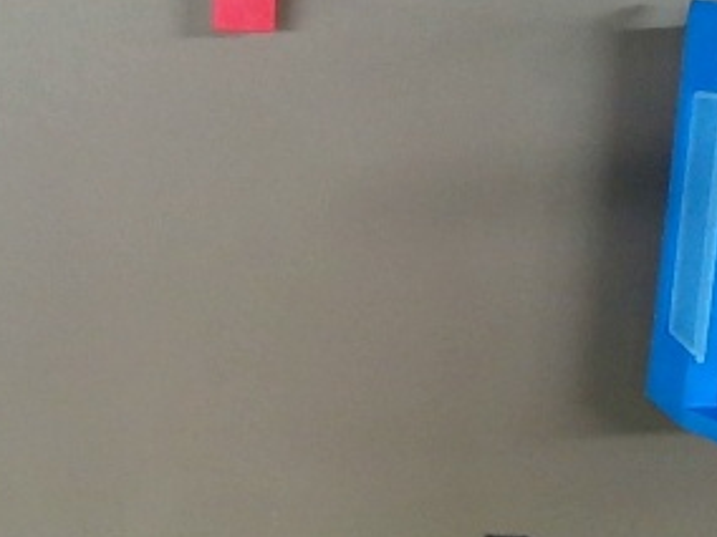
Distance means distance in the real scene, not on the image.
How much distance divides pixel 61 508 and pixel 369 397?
22.4 centimetres

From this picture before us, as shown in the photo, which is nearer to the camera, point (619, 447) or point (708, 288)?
point (708, 288)

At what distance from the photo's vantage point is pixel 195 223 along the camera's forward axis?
0.599 metres

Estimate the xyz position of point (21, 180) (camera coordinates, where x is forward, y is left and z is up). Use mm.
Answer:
(581, 207, 54)

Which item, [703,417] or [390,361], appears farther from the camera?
[390,361]

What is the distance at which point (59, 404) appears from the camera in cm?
63.3

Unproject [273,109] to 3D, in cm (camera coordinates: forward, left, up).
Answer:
(58.0, 5.1, 9.5)

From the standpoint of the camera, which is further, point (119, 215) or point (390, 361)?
point (390, 361)

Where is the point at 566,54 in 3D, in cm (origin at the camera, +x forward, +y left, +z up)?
(58.1, -12.0, 12.6)

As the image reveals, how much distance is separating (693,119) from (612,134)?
50 mm

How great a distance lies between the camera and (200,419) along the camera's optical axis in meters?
0.644

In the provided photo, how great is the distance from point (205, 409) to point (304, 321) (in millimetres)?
90

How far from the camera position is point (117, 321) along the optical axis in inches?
24.27

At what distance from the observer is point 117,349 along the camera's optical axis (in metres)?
0.623

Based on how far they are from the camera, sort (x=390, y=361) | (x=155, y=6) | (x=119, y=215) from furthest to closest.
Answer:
(x=390, y=361), (x=119, y=215), (x=155, y=6)

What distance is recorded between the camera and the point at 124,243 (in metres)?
0.600

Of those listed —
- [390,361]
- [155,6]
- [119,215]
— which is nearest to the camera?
[155,6]

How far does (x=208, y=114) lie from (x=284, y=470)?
245mm

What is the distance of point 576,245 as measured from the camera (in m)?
0.621

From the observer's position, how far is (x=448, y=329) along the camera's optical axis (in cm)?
63.5

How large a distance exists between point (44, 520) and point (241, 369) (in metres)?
0.179

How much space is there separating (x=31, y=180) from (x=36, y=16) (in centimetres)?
9.9

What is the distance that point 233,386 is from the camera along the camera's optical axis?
25.10 inches
